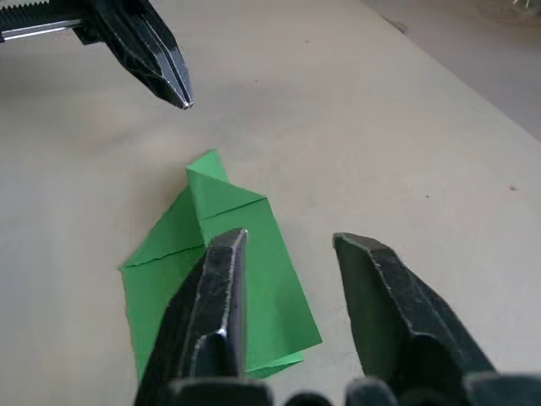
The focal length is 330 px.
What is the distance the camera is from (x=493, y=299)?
0.17m

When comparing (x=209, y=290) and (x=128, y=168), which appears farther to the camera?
(x=128, y=168)

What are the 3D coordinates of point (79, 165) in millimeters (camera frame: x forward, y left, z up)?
(216, 127, 23)

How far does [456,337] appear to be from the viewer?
0.06m

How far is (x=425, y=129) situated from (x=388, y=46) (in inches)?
4.77

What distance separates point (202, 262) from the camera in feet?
0.24

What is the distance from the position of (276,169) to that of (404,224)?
0.09m

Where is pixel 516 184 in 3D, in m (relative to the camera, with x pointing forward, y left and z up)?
(0.225, -0.169, 0.011)

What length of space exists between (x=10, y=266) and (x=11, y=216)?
0.04 meters

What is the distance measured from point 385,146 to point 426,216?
62mm

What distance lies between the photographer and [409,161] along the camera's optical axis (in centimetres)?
23.2

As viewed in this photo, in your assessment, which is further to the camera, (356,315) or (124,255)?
(124,255)

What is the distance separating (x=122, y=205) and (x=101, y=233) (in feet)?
0.07

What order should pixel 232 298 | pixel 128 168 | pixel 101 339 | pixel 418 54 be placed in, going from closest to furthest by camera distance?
pixel 232 298 → pixel 101 339 → pixel 128 168 → pixel 418 54

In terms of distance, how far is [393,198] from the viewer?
213mm

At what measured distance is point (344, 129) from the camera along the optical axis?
0.817ft

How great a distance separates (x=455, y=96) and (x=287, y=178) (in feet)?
0.58

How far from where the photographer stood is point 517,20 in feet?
1.21

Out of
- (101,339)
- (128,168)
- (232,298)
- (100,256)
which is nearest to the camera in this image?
(232,298)

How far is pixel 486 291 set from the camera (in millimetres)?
177

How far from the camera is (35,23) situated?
0.554 feet

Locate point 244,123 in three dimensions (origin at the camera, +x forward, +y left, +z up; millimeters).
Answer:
(247, 20, 57)

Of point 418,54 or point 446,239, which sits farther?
point 418,54
